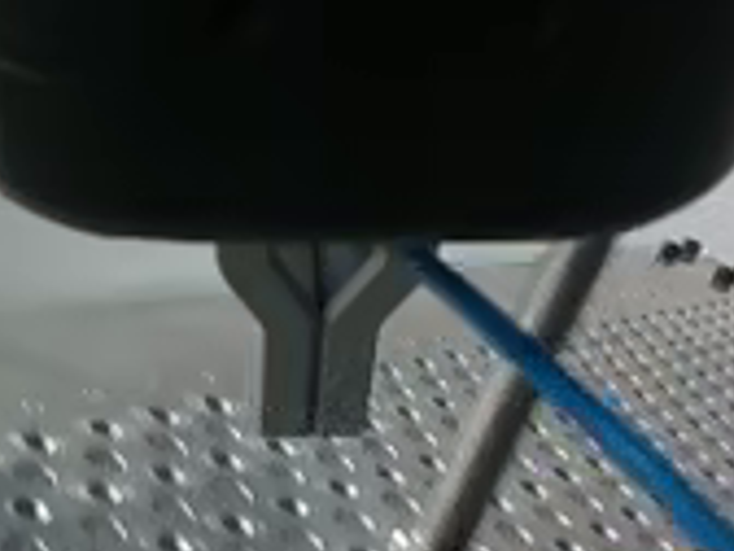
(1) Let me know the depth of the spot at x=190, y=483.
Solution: Approx. 10.9 inches.
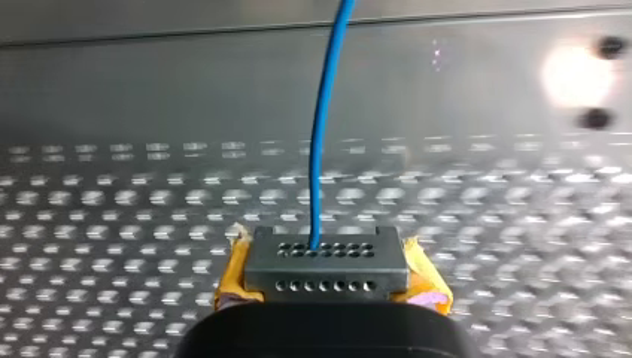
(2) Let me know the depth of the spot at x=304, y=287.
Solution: Approx. 4.3 inches.
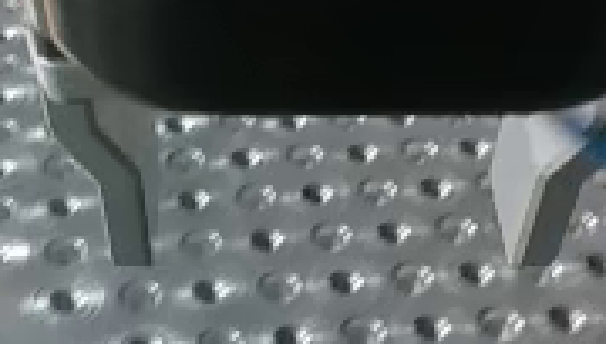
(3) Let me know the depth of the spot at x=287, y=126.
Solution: Approx. 9.9 inches.
